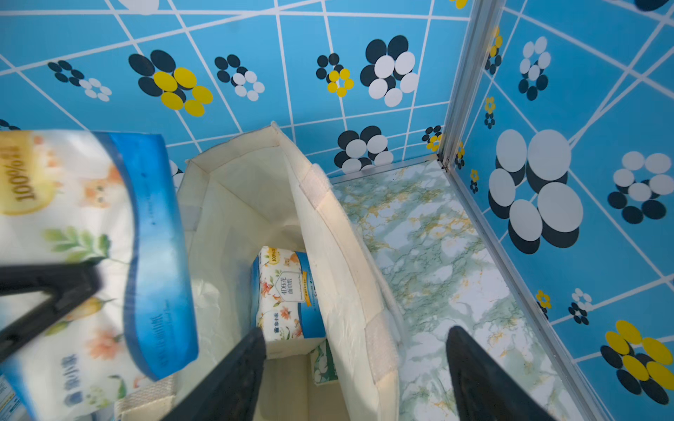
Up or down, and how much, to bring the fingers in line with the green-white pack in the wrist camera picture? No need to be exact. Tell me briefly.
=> 24 centimetres down in the tool frame.
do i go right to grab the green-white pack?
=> No.
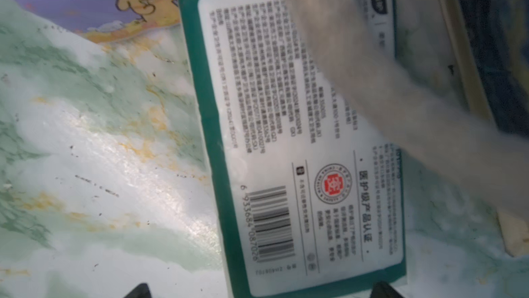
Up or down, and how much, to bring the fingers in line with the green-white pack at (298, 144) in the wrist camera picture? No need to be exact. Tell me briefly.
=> 5 centimetres up in the tool frame.
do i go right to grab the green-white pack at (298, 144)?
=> Yes.
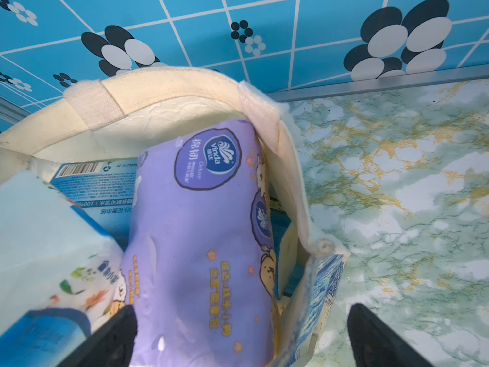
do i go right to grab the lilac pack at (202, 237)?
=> No.
